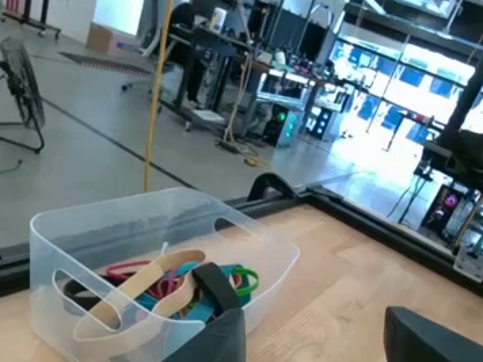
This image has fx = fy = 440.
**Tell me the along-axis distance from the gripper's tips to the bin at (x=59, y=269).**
15.7 cm

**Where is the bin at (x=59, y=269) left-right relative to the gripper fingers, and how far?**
Left by 14.5 cm

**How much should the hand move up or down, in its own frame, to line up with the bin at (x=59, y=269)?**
Down by 5.4 cm

